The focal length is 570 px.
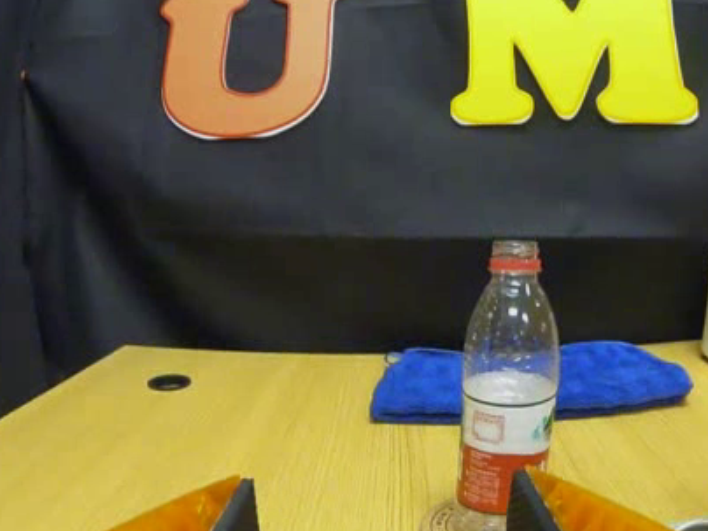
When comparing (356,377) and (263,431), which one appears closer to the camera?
(263,431)

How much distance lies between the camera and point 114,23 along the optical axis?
0.730 m

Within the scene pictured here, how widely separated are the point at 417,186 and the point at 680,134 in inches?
14.05

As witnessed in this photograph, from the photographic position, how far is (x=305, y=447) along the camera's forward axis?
0.456m

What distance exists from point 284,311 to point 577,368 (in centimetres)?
38.4

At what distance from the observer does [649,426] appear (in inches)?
17.42

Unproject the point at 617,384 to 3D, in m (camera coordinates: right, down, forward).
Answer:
(0.255, 0.134, 0.491)

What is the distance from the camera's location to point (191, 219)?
0.732 m

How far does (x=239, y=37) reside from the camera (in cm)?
71.7

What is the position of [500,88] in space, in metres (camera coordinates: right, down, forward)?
(0.180, -0.251, 0.649)

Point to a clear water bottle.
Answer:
[509, 382]

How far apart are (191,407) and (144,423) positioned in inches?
2.37

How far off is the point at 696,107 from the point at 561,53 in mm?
199

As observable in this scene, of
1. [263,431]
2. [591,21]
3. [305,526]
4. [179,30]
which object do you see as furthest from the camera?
[179,30]

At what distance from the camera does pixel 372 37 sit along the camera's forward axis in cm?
68.0

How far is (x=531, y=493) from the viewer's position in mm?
128

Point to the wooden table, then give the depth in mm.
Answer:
(114, 470), 398 mm

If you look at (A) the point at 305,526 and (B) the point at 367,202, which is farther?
(B) the point at 367,202

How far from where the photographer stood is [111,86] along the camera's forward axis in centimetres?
73.2
